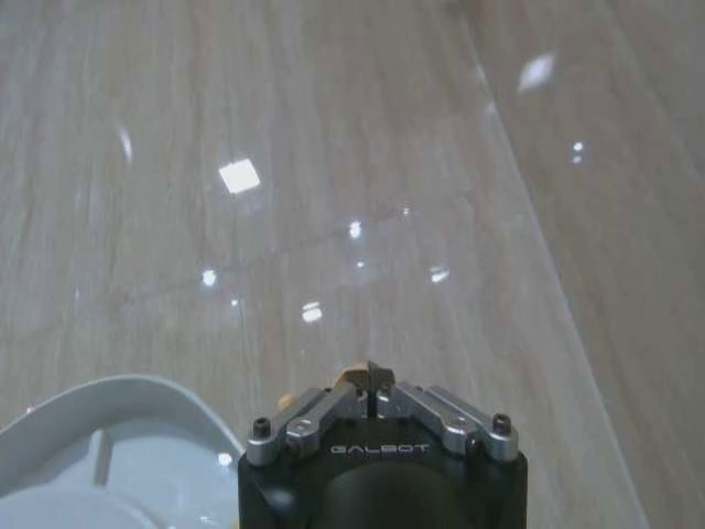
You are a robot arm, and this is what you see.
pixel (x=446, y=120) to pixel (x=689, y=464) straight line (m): 0.494
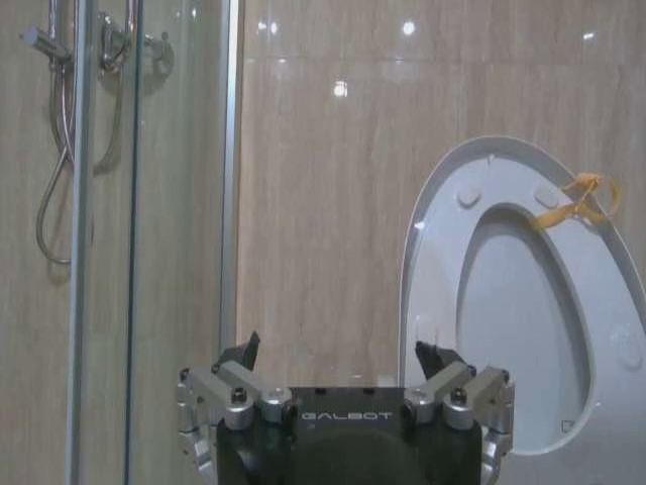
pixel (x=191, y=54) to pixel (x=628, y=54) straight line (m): 1.073
